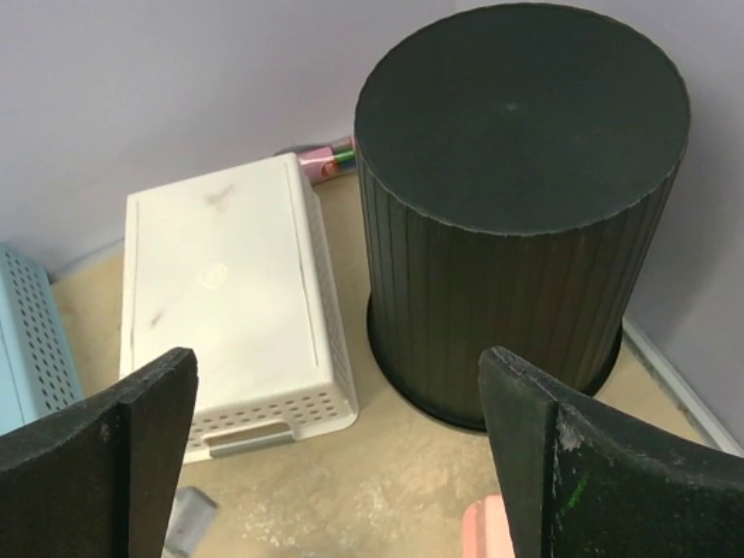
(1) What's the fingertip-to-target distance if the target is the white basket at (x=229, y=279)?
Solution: About 15.2 in
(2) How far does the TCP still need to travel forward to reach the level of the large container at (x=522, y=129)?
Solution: About 7.1 in
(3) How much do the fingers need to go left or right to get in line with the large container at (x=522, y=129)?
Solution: Right: 4.0 in
